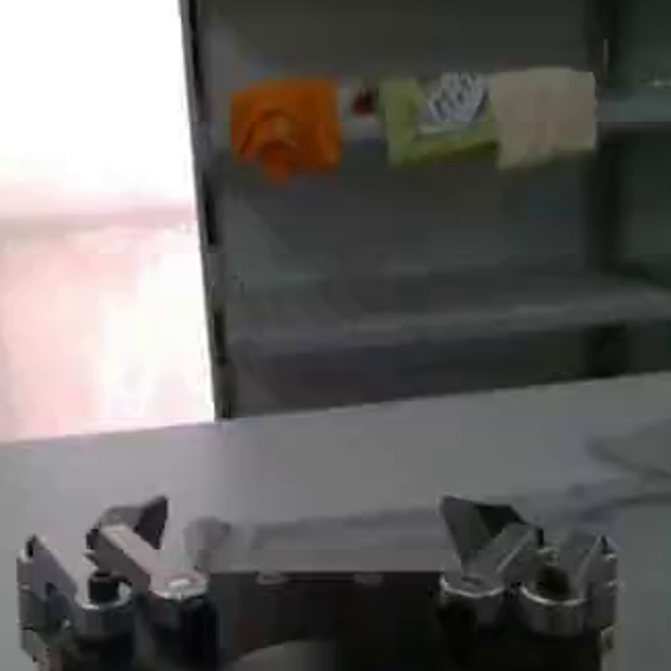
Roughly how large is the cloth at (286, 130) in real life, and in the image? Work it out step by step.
Real size ≈ 17.8 cm
Opposite edges: (231, 130), (338, 130)
Size in the image = 338 − 231 = 107 px
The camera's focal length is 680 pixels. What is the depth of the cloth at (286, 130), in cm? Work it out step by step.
Distance from the camera = focal length × real size / size in the image = 680 × 17.8 / 107 = 113.1 cm
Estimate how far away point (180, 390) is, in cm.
182.0
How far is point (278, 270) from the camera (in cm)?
156.9
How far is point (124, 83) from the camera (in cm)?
161.6
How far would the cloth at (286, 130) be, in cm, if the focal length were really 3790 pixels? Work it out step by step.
Distance from the camera = focal length × real size / size in the image = 3790 × 17.8 / 107 = 630.5 cm
